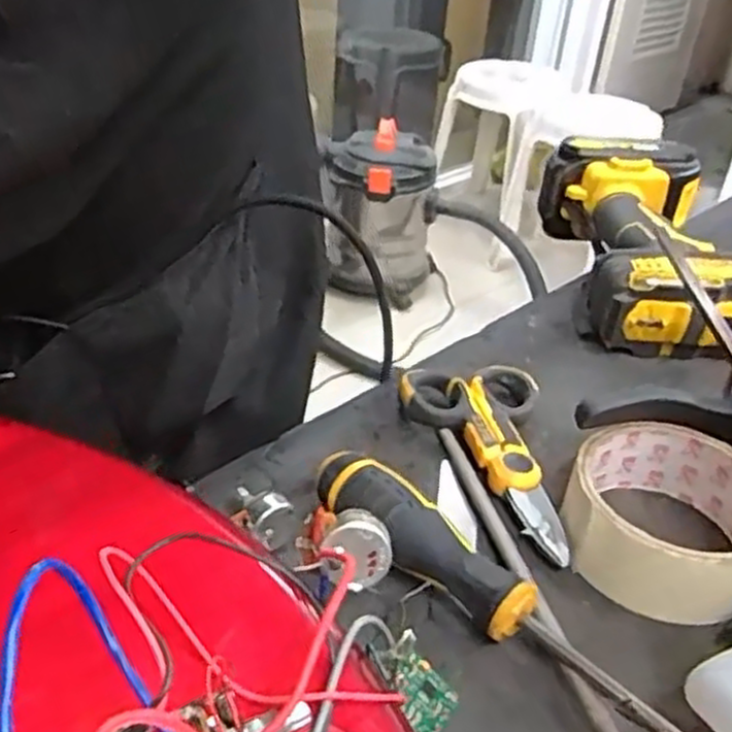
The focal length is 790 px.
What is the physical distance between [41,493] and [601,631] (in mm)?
219

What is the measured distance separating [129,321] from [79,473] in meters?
0.117

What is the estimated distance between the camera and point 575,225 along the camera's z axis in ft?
1.989

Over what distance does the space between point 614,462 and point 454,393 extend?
9.1cm

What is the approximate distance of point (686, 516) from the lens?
1.243 ft

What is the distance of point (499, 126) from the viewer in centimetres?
272.0

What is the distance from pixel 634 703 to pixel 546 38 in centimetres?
275.9

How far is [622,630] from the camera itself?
0.313m

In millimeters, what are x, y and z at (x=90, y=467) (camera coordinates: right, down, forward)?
(-98, 36, 279)

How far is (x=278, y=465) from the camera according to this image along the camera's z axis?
1.263ft

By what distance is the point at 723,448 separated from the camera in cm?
35.6

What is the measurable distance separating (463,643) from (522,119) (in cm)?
203.0

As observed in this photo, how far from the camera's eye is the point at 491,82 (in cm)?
227.7

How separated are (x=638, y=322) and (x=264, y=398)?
0.754 feet

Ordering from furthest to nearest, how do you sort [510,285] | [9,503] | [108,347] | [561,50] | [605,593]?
[561,50] > [510,285] > [108,347] > [605,593] > [9,503]

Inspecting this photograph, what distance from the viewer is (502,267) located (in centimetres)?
225.6

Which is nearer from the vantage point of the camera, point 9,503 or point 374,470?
point 9,503

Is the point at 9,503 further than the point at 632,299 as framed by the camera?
No

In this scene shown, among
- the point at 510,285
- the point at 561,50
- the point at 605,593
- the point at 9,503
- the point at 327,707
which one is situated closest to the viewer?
the point at 327,707

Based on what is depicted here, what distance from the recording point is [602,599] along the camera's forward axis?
1.068ft

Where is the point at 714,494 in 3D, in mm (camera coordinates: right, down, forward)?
(162, 60, 366)

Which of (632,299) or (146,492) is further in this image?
(632,299)

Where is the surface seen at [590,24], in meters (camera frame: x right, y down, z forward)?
(0.737, -1.117, 2.658)
